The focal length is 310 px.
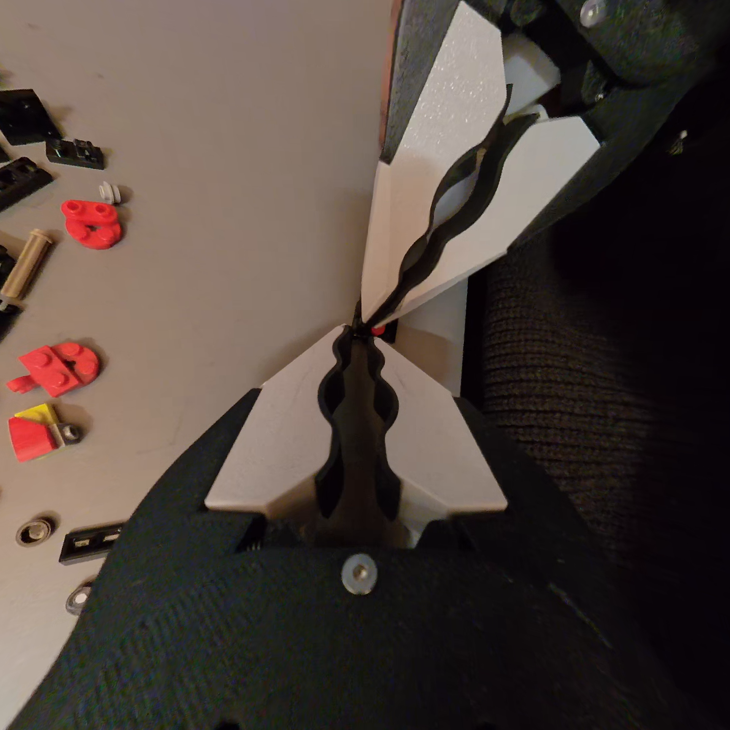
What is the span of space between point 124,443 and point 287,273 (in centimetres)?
9.5

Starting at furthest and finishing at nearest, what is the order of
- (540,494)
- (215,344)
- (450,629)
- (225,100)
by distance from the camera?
(225,100)
(215,344)
(540,494)
(450,629)

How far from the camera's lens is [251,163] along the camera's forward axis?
15.2 cm

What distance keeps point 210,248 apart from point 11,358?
7.7 centimetres

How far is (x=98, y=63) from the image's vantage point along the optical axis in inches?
5.15

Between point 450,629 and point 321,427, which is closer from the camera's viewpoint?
point 450,629

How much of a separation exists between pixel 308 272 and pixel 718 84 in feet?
0.640

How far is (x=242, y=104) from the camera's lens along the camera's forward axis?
0.511ft

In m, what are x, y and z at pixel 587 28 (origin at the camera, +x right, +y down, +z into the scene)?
(0.060, -0.091, 0.083)

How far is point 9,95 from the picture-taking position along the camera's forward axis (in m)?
0.106

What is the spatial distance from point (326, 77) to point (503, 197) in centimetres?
15.2

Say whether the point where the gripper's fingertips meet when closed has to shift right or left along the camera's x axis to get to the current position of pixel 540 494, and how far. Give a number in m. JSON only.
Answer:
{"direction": "right", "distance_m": 0.038}

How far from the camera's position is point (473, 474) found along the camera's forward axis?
0.071 metres

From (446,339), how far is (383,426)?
0.066 m

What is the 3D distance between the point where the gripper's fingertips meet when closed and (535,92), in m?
0.110

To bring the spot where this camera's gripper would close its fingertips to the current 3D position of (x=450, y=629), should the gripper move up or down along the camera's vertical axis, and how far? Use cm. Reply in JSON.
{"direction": "down", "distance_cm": 5.3}

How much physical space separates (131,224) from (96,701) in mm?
145

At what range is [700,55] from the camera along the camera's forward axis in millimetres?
88

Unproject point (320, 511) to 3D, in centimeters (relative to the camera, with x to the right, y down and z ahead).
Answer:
(-1.1, 3.5, 7.2)

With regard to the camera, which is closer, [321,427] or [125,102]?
[321,427]

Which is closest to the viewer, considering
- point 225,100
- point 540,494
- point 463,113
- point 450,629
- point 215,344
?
point 450,629

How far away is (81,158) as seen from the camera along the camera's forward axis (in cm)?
11.8

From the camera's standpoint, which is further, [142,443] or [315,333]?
[315,333]

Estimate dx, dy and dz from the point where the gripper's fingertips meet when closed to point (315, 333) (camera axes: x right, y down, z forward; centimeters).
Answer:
(-2.4, -0.1, -0.5)

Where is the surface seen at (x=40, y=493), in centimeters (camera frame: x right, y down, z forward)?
(-10.4, 4.1, 9.8)

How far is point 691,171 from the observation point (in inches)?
5.28

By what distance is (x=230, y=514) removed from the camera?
6.3cm
